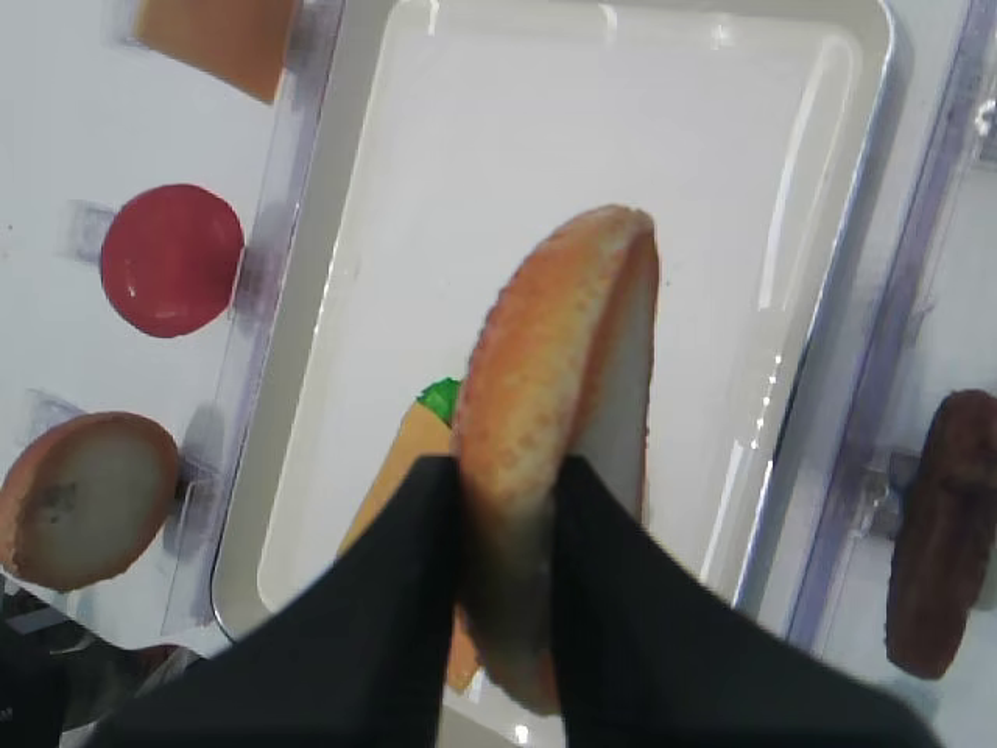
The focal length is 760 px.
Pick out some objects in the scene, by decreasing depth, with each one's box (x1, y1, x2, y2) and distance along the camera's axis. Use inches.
- white plastic tray: [0, 0, 340, 648], 19.2 in
- red toy tomato: [101, 184, 245, 338], 15.1 in
- brown toy egg: [0, 413, 179, 592], 15.1 in
- white plastic tray: [215, 0, 893, 633], 12.7 in
- white plastic tray: [815, 168, 997, 748], 11.4 in
- brown toy sausage: [886, 391, 997, 679], 8.1 in

